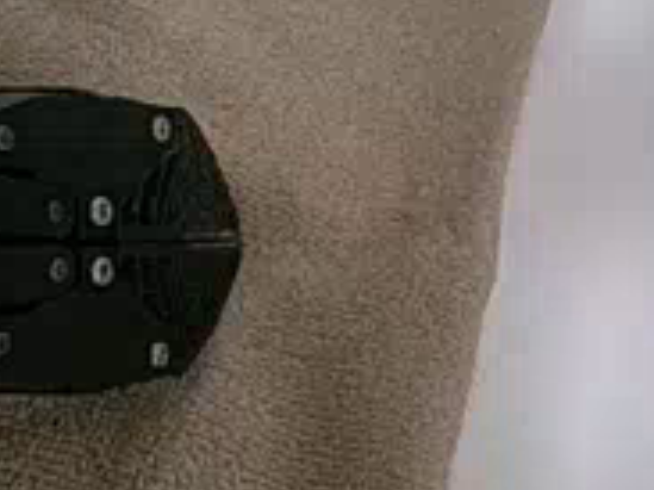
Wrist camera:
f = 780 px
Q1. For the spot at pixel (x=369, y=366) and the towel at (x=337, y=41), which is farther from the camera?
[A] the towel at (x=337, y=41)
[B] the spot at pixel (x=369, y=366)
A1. A

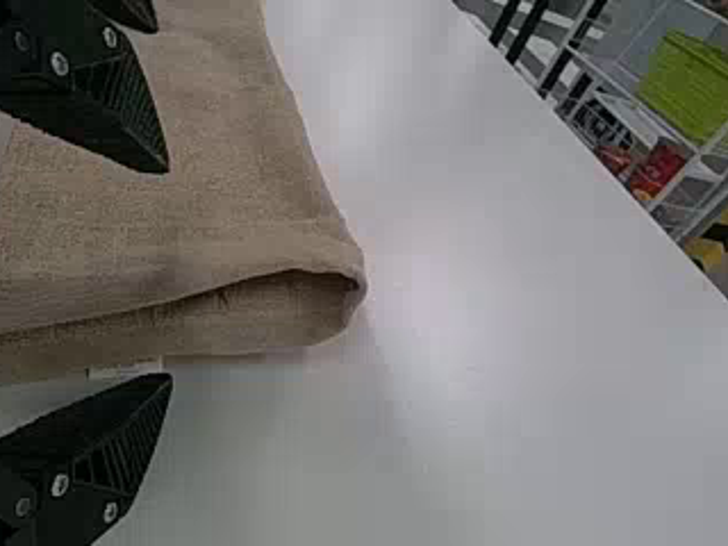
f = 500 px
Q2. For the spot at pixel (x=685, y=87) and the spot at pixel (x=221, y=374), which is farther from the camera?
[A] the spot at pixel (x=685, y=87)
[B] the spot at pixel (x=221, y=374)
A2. A

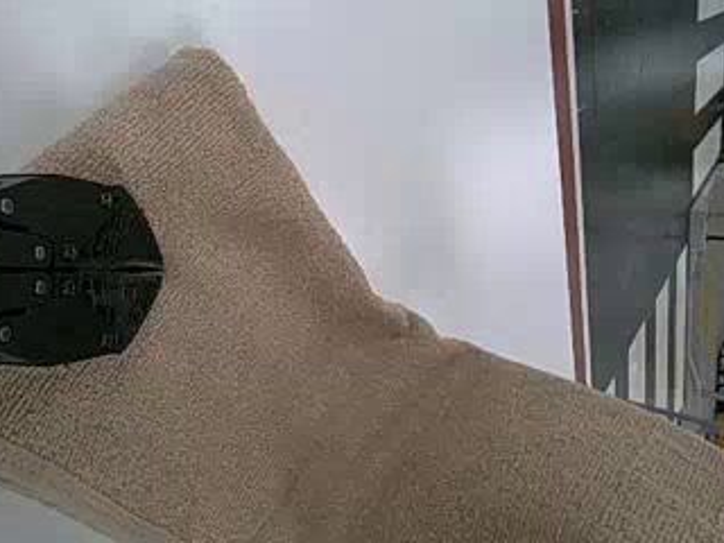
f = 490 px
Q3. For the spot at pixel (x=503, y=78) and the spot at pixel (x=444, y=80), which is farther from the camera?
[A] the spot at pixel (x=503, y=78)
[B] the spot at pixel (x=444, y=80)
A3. A

